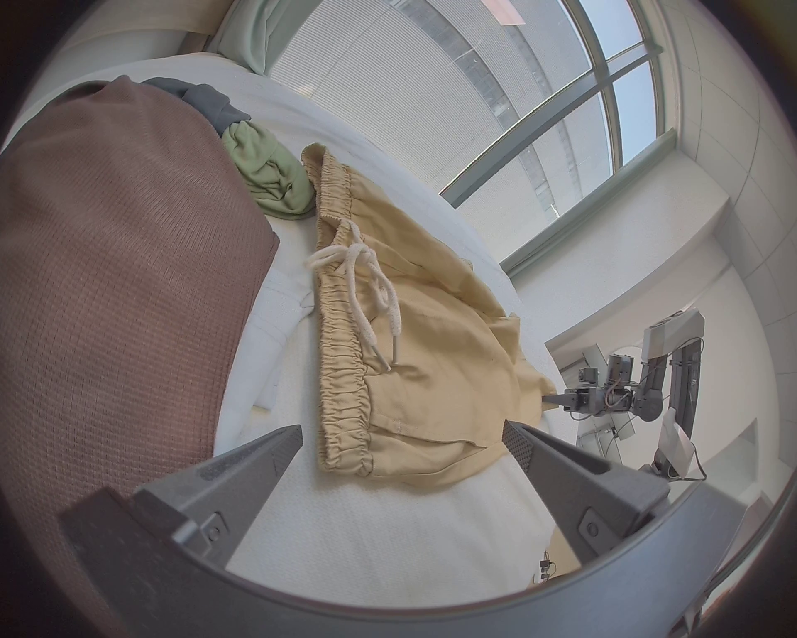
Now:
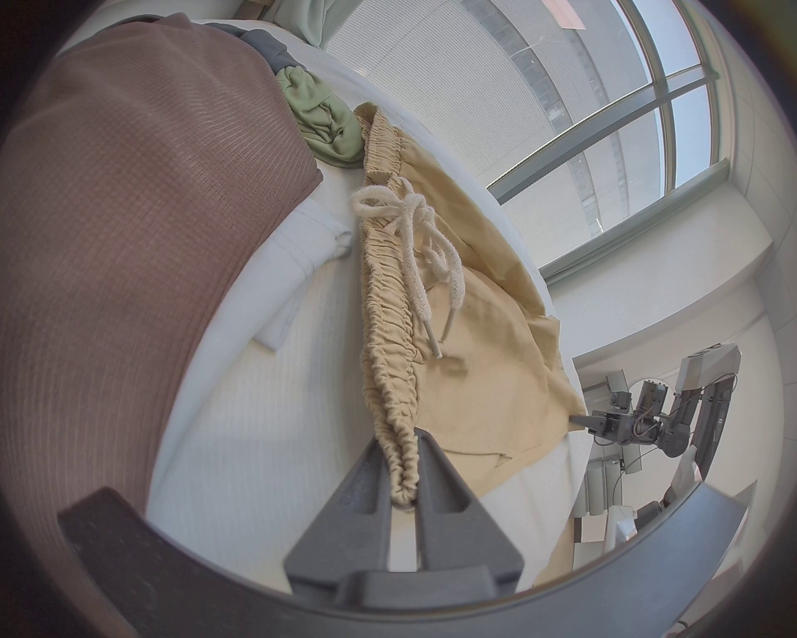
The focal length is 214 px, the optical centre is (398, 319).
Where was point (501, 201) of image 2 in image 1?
[455, 204]
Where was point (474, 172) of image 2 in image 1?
[425, 178]
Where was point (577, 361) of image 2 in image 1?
[550, 344]
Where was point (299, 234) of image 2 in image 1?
[269, 311]
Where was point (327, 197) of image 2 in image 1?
[286, 258]
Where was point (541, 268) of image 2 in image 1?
[502, 261]
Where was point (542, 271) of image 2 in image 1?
[503, 264]
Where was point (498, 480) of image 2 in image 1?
[473, 469]
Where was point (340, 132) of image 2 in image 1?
[289, 187]
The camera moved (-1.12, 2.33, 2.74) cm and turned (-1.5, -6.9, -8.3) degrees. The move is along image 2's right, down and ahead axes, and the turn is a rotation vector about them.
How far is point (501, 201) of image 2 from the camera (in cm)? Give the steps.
Match in image 1: (455, 204)
Lens distortion: too large to triangulate
Depth ≈ 121.9 cm
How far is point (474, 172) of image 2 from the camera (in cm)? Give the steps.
Match in image 1: (425, 178)
Lens distortion: too large to triangulate
Depth ≈ 113.1 cm
